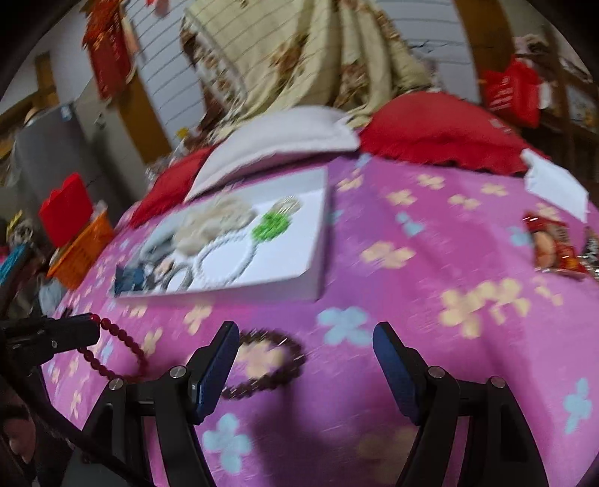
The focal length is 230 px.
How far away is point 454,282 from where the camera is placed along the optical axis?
144 mm

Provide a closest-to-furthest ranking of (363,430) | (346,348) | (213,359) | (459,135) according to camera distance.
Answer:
(213,359), (363,430), (346,348), (459,135)

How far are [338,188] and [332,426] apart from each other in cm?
29.1

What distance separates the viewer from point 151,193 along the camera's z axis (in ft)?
1.991

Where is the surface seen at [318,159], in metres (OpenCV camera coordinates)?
(0.033, -0.215, 0.432)

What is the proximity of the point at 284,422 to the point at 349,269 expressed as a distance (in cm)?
13.1

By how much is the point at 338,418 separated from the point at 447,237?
0.176 m

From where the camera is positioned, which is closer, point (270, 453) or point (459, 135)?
point (270, 453)

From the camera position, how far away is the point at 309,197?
318mm

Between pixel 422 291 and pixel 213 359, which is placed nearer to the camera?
pixel 213 359

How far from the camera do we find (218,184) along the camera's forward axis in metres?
0.490

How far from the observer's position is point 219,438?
11.7cm

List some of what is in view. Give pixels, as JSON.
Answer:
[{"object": "orange basket", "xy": [82, 251]}, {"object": "white cloth", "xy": [554, 183]}]

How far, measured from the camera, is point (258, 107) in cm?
81.2

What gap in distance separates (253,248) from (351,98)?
84.8 centimetres

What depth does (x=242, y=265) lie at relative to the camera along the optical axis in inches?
9.77

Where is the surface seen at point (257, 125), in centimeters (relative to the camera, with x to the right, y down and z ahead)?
(-10.3, -32.7, 45.7)

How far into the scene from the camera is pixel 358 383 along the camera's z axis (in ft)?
0.405
